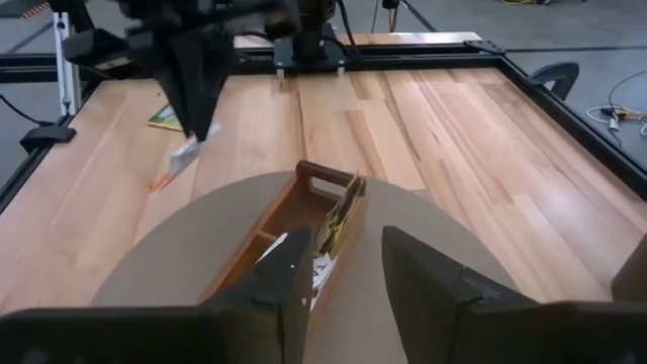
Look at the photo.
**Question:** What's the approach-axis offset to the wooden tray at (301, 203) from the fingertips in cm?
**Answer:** 20.4

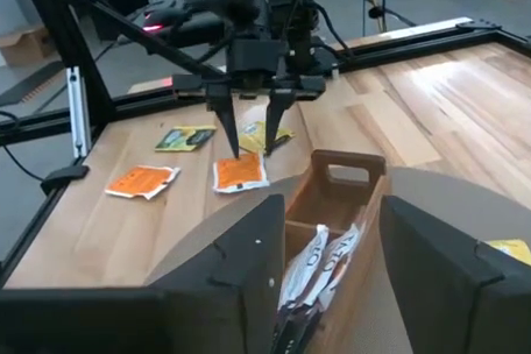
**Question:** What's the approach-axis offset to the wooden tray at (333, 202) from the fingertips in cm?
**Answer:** 23.2

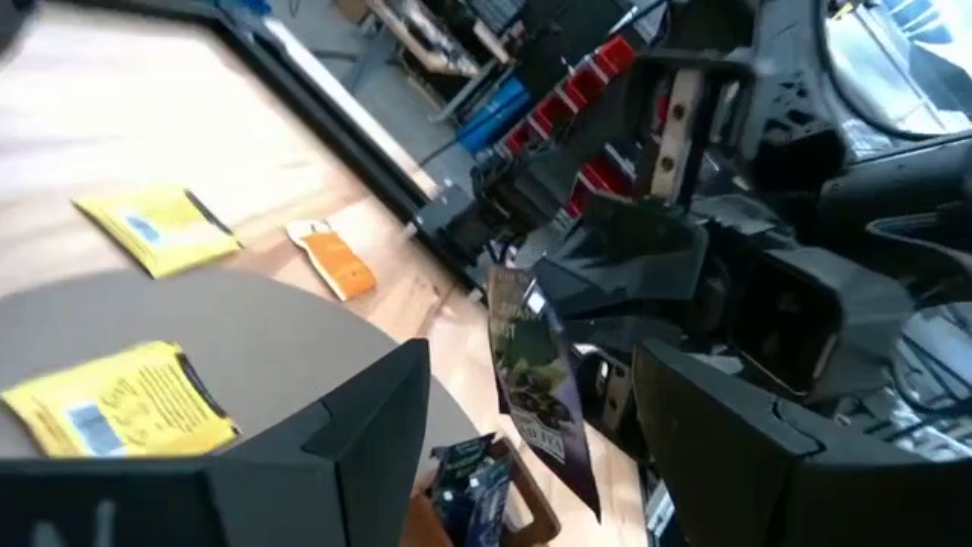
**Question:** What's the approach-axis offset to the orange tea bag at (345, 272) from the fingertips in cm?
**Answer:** 30.6

